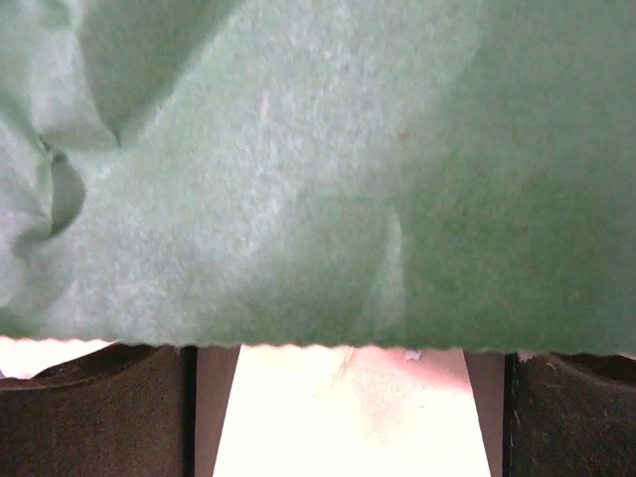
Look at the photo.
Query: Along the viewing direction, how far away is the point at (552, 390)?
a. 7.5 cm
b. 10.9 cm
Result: a
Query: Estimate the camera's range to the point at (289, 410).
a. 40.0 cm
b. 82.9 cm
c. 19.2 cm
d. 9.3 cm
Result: c
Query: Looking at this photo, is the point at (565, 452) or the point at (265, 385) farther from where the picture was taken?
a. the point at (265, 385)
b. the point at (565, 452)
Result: a
